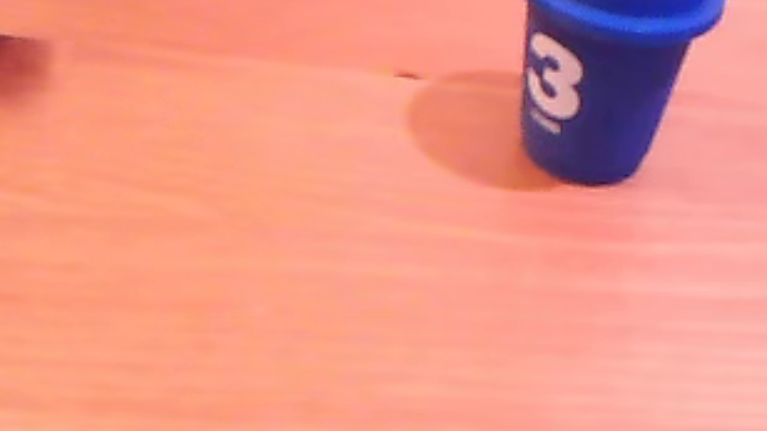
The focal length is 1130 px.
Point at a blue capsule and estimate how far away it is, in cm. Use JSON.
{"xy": [608, 43], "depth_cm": 18.0}
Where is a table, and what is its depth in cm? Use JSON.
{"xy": [133, 317], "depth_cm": 16.7}
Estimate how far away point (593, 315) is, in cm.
18.2
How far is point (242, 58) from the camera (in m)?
0.218
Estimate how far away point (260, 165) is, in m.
0.196
